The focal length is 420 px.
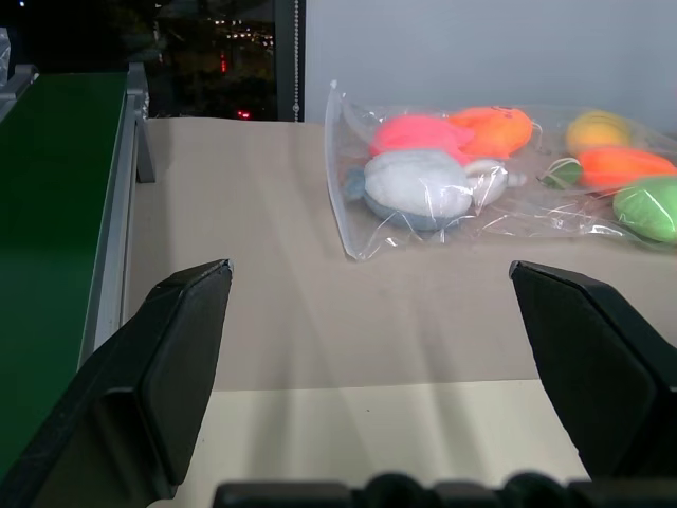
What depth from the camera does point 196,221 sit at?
0.32 metres

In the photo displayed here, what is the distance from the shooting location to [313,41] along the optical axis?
0.63 meters

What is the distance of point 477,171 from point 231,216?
197 mm

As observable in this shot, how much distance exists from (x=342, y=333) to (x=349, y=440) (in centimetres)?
6.6

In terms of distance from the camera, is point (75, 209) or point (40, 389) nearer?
point (40, 389)

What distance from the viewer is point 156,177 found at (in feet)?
1.22

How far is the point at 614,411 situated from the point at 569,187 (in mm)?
348

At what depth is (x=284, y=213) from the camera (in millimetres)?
341

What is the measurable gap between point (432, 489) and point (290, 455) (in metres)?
0.14

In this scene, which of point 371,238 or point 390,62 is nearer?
point 371,238

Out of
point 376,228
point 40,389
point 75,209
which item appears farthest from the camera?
point 376,228

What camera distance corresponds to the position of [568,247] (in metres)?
0.32

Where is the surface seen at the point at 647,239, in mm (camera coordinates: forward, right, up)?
(320, 243, 13)

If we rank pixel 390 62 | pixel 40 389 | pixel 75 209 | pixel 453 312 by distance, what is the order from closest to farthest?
1. pixel 40 389
2. pixel 75 209
3. pixel 453 312
4. pixel 390 62

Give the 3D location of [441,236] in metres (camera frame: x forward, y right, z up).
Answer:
(0.314, 0.079, 0.015)

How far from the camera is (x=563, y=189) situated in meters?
0.36

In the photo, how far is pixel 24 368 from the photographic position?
5.11 inches

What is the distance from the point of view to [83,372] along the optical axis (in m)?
0.06

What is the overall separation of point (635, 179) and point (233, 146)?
1.238 ft

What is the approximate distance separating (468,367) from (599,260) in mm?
163

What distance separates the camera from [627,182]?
355 mm

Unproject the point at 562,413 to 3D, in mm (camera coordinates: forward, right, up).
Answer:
(80, 44, -31)

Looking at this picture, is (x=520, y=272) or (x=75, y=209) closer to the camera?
(x=520, y=272)
